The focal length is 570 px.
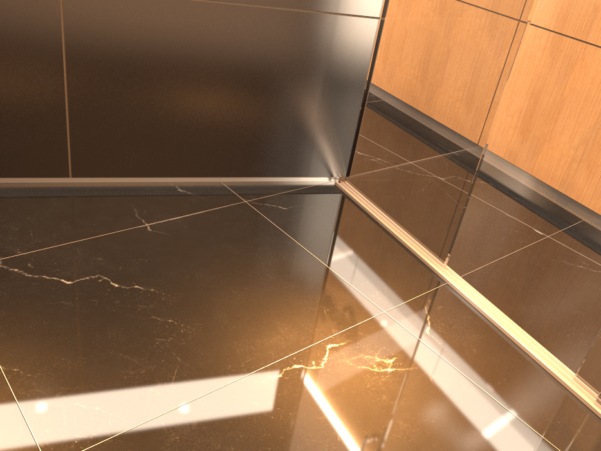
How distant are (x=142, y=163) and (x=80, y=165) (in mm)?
292

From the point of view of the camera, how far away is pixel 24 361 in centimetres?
181

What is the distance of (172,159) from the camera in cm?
288

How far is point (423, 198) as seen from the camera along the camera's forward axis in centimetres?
271

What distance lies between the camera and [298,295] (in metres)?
2.33

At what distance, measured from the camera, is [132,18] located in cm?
248

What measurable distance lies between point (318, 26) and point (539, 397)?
1.89 m

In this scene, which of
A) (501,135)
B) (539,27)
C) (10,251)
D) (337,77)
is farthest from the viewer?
(501,135)

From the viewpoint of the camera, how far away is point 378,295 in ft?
7.94

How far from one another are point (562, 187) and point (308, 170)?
61.0 inches

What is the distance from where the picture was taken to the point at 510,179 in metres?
3.76

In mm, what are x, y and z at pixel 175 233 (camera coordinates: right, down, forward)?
(-566, 35, 2589)

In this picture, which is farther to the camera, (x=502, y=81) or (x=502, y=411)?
(x=502, y=81)

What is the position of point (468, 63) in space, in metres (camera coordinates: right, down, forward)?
(0.70, -0.67, 2.37)

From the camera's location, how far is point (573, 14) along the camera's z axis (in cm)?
323

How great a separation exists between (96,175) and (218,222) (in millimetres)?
655

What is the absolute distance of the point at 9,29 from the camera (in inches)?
92.6

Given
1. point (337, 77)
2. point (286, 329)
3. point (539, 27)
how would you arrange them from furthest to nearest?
point (539, 27)
point (337, 77)
point (286, 329)

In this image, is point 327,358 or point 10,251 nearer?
point 327,358

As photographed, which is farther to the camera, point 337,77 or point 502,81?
point 337,77

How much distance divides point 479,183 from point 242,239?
1.75 meters

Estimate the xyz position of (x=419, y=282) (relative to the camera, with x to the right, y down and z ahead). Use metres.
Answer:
(0.53, 0.26, 2.55)

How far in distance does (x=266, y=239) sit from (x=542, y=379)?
50.9 inches
